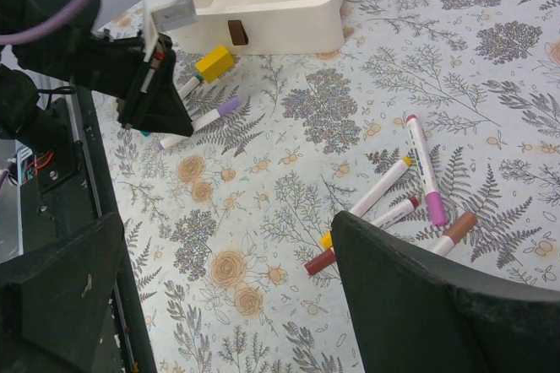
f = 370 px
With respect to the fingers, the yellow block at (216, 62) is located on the left.
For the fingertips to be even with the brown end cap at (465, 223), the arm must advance 8.8 centimeters.
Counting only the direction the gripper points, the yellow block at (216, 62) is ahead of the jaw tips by 37.9 centimeters.
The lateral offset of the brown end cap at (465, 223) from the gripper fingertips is 20.7 centimeters to the right.
